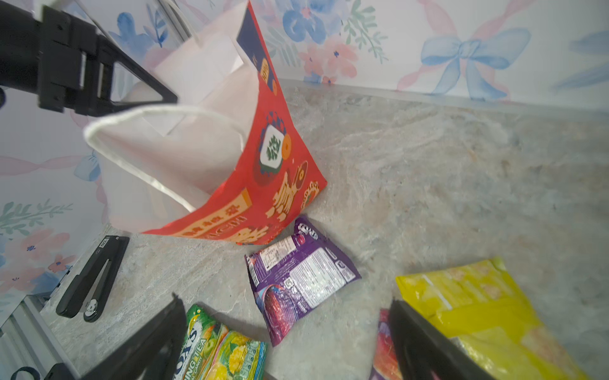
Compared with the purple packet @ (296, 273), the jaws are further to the left in the image.
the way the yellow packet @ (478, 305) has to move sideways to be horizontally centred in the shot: left.
